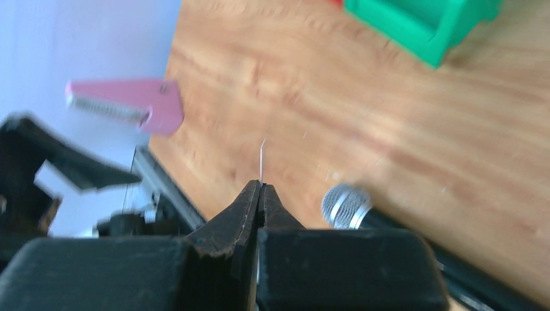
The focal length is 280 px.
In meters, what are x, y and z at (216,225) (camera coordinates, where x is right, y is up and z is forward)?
(-0.017, -0.022, 0.086)

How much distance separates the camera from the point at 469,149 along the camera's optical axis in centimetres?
24.4

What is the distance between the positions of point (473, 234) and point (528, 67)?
14.3 centimetres

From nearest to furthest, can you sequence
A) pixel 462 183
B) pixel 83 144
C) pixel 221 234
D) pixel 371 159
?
pixel 221 234
pixel 462 183
pixel 371 159
pixel 83 144

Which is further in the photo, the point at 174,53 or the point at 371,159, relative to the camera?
the point at 174,53

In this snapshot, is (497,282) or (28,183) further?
(28,183)

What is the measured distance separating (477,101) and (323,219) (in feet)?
0.665

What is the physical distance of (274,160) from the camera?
40.9 centimetres

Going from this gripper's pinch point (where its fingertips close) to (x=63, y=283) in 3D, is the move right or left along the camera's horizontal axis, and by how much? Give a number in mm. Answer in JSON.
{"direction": "left", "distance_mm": 17}

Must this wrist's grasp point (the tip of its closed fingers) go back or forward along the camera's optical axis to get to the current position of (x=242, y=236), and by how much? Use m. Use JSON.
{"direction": "back", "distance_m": 0.073}

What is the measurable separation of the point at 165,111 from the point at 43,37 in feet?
0.885

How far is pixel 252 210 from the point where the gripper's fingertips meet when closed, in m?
0.049

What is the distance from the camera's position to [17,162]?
0.260m

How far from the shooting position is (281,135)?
1.310 ft

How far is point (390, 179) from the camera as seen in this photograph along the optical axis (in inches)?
11.47

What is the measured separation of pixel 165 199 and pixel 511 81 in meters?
0.616

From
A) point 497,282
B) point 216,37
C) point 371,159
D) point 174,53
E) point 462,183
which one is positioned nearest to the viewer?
point 497,282

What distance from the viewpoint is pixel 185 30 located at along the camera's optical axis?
60.3cm

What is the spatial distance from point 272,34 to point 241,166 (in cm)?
21.0

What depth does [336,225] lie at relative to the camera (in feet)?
0.922

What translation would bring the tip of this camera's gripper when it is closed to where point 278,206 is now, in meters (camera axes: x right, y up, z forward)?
(0.008, -0.002, -0.043)

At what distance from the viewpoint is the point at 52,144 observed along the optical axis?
276 millimetres

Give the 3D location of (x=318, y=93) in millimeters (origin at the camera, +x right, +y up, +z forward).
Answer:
(59, 78, 358)

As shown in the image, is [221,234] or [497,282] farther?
[497,282]

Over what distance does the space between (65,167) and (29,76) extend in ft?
1.354

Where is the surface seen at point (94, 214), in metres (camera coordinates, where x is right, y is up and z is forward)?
(-0.503, -0.170, 0.780)

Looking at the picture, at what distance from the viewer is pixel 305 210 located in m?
0.366
